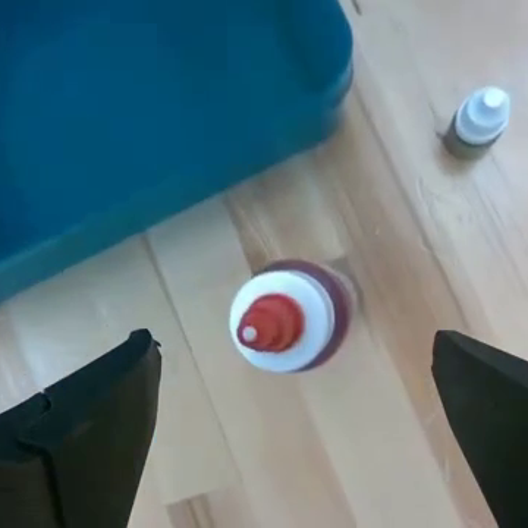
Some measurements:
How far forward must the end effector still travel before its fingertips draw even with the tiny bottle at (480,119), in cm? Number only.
7.8
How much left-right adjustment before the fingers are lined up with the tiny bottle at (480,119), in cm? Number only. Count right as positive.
6.9
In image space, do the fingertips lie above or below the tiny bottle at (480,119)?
below
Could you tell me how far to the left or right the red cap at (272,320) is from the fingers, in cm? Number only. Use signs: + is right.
-0.6
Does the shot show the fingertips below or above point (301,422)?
above
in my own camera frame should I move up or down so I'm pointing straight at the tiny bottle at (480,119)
up
